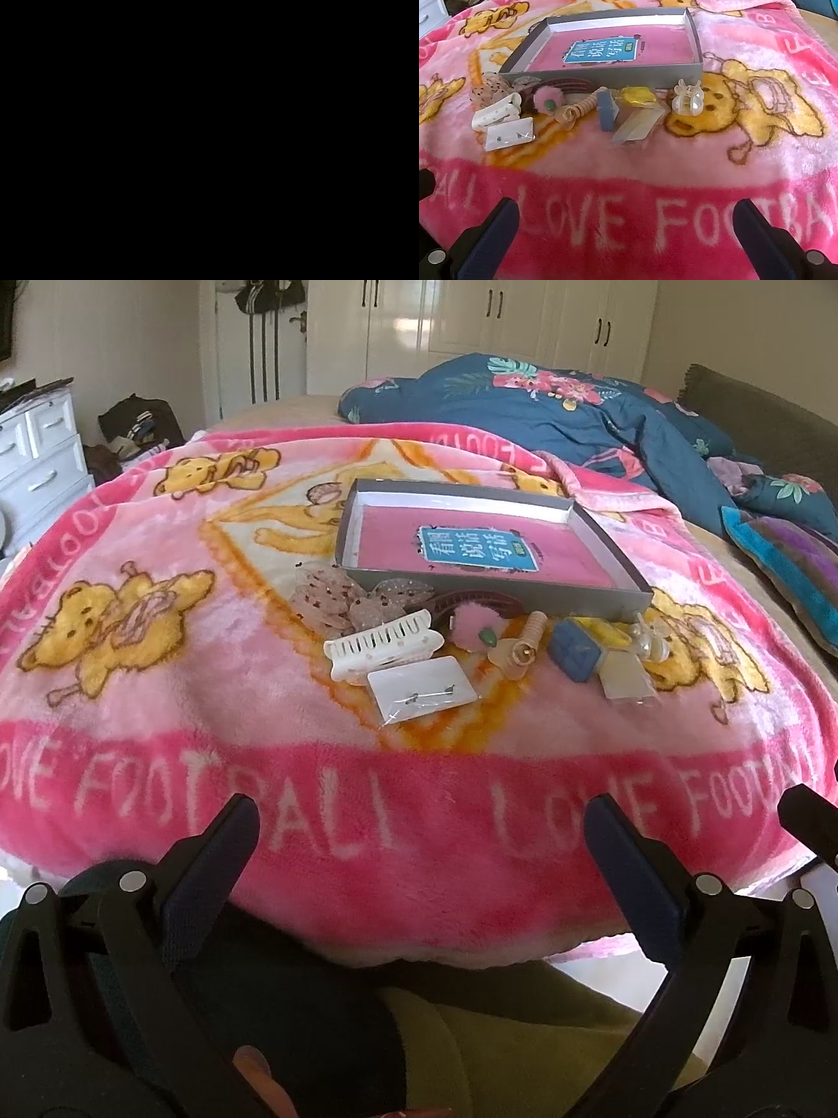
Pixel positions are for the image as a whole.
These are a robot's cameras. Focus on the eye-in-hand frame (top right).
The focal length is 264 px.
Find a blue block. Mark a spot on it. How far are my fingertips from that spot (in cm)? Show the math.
Where the fingertips would meet: pixel (628, 200), depth ≈ 12.9 cm
Blue block: pixel (608, 112), depth ≈ 28.6 cm
Ahead = object depth - fingertip depth = 28.6 - 12.9 = 15.7 cm
Right of the fingertips ≈ -2.1 cm
Down from the fingertips ≈ -5.3 cm
Straight-line distance = sqrt(ahead^2 + right^2 + down^2) = sqrt(15.7^2 + (-2.1)^2 + (-5.3)^2) = 16.7 cm
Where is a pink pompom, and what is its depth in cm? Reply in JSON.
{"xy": [545, 100], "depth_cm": 31.4}
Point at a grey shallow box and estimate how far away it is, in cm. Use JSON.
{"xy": [586, 71], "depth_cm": 34.8}
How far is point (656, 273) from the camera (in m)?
0.198
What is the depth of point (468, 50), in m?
0.543
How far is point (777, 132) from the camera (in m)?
0.264
